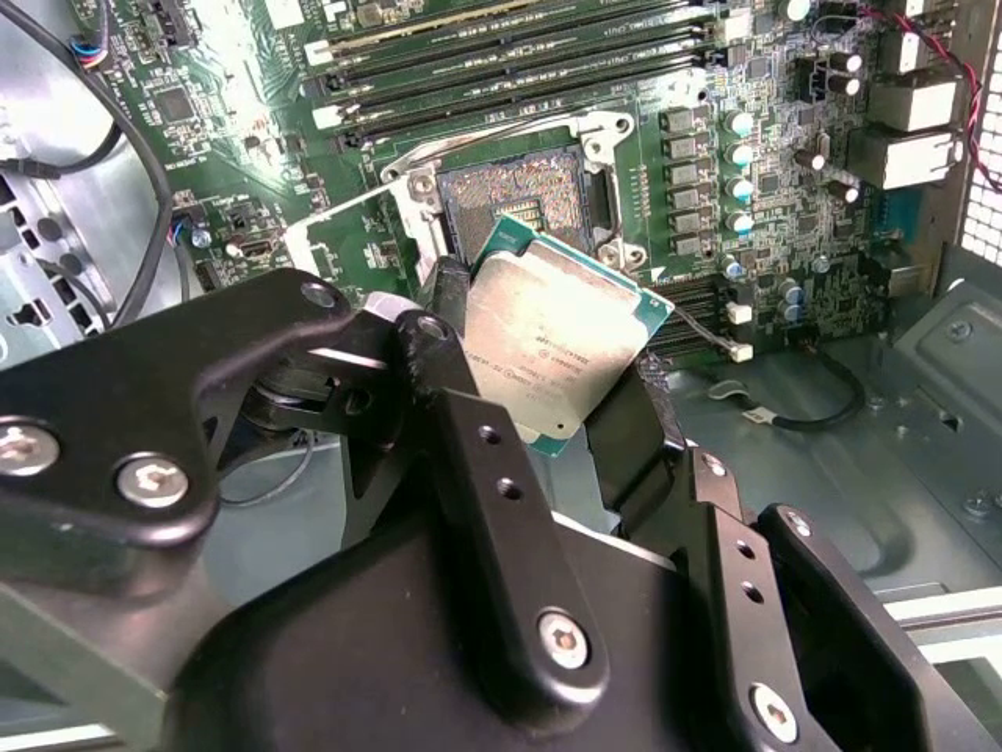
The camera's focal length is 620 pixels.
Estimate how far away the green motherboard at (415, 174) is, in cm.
25.5
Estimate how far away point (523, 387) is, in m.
0.149
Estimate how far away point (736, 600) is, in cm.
8.2
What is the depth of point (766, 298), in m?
0.284
